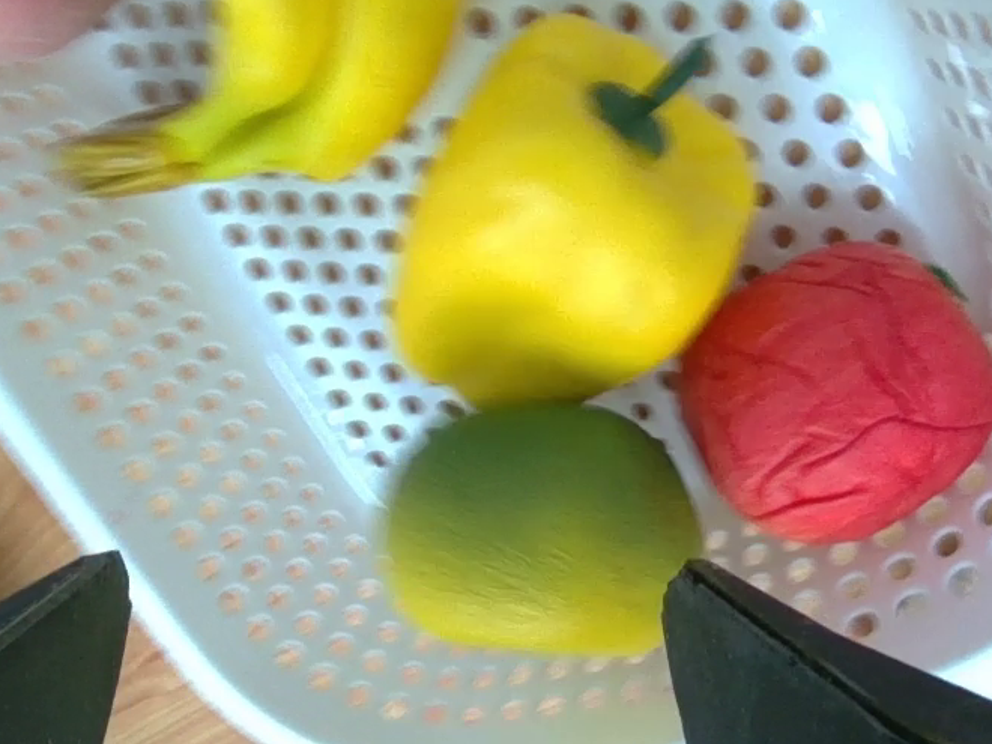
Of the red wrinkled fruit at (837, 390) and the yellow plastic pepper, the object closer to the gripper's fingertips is the yellow plastic pepper.
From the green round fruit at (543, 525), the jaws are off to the left as seen in the photo.
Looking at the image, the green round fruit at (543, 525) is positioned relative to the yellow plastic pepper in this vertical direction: down.
